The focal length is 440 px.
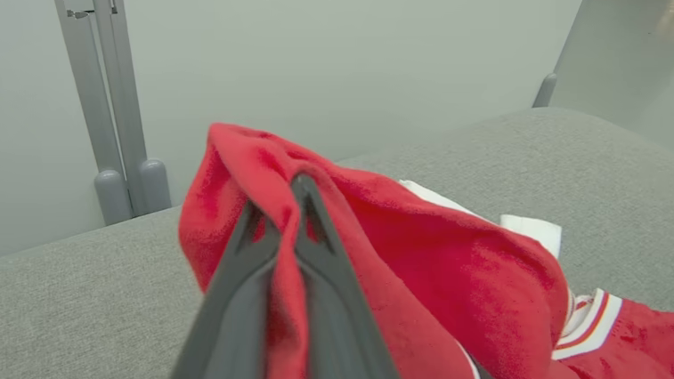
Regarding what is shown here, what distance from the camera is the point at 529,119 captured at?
0.624 m

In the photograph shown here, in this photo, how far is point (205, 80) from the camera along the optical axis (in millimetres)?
612

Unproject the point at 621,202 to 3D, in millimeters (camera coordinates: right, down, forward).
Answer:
(284, 12, 475)

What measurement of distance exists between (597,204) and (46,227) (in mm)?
714

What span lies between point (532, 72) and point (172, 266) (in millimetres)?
968

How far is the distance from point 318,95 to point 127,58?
32.2 cm

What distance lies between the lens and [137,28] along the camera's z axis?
0.518 m

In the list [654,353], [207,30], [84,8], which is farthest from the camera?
[207,30]

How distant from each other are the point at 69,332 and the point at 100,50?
0.388m

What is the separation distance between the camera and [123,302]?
0.957 ft

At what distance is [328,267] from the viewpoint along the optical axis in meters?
0.079

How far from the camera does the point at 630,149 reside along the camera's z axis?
583 millimetres

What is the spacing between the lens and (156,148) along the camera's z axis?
63.4cm

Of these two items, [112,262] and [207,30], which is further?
[207,30]

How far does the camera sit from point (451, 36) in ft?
2.720

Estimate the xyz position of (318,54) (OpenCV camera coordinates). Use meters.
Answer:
(-0.029, -0.220, 0.694)

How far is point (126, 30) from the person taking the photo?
51.3 centimetres

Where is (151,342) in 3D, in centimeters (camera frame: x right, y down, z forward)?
(-11.9, 10.0, 27.0)

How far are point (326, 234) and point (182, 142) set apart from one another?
2.030 feet

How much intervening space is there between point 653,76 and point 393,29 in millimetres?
2045

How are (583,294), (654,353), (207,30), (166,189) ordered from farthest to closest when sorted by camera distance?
(166,189) > (207,30) > (583,294) > (654,353)

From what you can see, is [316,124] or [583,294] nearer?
[583,294]

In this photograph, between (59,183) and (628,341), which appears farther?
(59,183)
